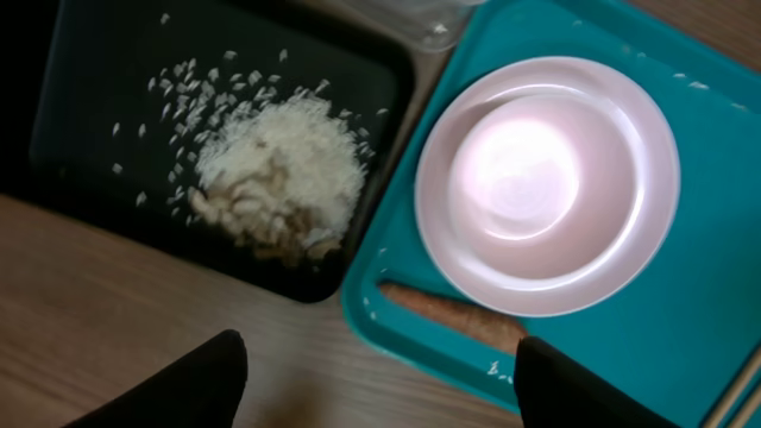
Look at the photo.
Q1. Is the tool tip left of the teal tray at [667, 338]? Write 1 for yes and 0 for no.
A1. 1

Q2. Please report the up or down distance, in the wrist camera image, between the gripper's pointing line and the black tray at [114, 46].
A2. 6.0 centimetres up

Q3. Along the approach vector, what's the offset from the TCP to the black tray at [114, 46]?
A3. 23.1 centimetres

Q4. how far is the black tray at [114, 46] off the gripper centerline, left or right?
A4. 19.4 centimetres to the left

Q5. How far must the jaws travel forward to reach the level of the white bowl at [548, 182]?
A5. 19.8 centimetres

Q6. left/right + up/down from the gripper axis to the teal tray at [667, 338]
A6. 23.7 centimetres to the right, then 15.9 centimetres down

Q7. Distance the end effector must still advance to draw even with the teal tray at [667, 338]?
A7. 16.9 centimetres

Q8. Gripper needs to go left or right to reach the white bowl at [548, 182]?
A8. Right

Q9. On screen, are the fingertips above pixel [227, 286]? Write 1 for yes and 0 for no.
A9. 0

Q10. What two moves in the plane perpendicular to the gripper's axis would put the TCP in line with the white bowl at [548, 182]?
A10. 12.5 centimetres to the right, then 3.3 centimetres down

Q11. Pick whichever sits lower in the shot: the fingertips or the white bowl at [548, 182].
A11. The fingertips

